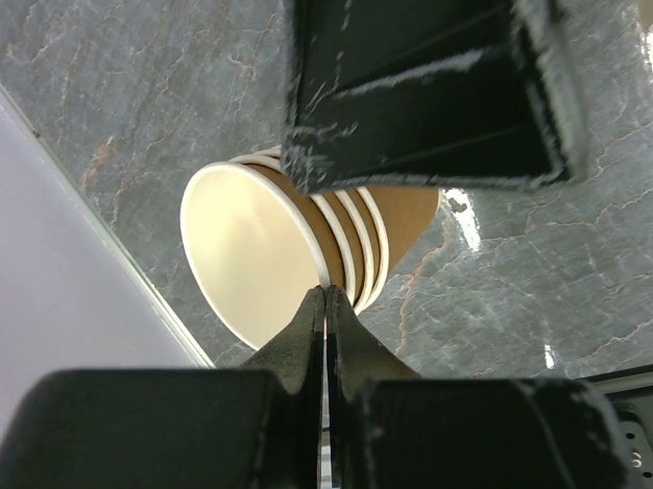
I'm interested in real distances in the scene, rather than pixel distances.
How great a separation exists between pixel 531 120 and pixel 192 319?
1.241ft

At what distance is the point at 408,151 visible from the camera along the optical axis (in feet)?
0.29

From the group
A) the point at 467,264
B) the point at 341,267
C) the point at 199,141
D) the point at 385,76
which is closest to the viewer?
the point at 385,76

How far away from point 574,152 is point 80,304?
0.45 meters

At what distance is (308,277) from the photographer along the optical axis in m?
0.20

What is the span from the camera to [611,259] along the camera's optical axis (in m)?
0.25

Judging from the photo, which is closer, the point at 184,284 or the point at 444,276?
the point at 444,276

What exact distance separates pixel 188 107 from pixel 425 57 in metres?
0.26

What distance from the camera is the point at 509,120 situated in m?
0.07

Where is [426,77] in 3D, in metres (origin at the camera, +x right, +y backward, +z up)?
(0.019, -0.076, 0.031)

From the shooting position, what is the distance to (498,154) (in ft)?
0.24

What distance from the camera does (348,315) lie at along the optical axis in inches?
4.43

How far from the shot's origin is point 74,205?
419 mm

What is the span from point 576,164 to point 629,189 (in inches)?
8.58

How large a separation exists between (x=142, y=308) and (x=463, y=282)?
334mm

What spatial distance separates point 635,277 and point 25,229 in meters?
0.50

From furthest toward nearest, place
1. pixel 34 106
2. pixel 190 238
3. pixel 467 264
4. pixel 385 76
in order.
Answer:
pixel 34 106, pixel 467 264, pixel 190 238, pixel 385 76

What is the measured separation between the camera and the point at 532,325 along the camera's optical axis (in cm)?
28.7

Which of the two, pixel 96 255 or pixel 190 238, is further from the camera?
pixel 96 255

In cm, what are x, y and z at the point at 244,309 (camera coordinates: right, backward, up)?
(-4.0, -20.2, -3.2)

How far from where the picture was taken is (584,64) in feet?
0.70

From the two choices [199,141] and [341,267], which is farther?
[199,141]

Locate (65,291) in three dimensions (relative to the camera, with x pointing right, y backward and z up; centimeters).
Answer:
(-25.5, -39.8, -4.6)
